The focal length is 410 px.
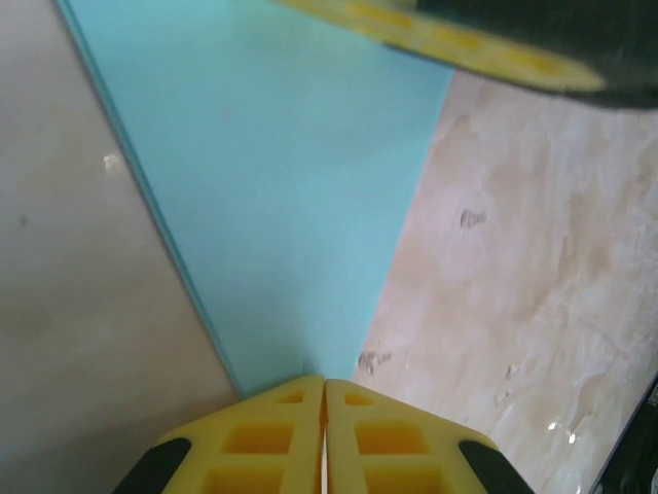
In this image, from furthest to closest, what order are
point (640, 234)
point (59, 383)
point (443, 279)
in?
point (640, 234)
point (443, 279)
point (59, 383)

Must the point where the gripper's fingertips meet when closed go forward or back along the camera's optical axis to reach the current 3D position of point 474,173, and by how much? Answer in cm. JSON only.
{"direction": "forward", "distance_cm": 2.8}

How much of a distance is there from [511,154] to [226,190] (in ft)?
0.332

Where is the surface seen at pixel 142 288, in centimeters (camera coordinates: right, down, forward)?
(-3.0, 0.6, 6.8)

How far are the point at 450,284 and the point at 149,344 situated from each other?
0.286 ft

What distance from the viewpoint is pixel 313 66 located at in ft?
0.267

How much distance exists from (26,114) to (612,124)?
0.219 metres

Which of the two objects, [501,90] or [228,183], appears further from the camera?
[501,90]

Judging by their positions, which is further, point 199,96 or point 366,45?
point 366,45

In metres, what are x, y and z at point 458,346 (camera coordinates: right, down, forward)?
(0.044, 0.031, 0.131)

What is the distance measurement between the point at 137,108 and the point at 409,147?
6.5 cm

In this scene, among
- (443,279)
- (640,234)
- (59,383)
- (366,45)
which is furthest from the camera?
(640,234)

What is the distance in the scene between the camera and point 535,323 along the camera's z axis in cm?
16.4

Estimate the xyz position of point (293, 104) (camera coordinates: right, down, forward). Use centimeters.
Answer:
(-0.6, -2.9, 8.0)

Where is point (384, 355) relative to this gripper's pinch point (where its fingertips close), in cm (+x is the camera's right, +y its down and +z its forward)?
(1.6, -0.6, 1.5)

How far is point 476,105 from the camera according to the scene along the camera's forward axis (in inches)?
4.60

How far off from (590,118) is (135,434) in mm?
196

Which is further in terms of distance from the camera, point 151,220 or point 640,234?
point 640,234

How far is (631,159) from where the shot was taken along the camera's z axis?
20.6cm

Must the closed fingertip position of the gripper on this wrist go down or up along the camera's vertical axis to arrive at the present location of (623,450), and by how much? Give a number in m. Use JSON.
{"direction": "down", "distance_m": 0.103}

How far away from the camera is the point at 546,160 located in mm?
149

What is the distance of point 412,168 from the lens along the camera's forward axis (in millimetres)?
104

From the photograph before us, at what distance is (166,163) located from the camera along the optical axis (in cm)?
6.7

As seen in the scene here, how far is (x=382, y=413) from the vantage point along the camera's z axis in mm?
73

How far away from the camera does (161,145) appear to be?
0.066 m

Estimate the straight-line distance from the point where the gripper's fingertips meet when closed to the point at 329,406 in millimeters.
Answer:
18
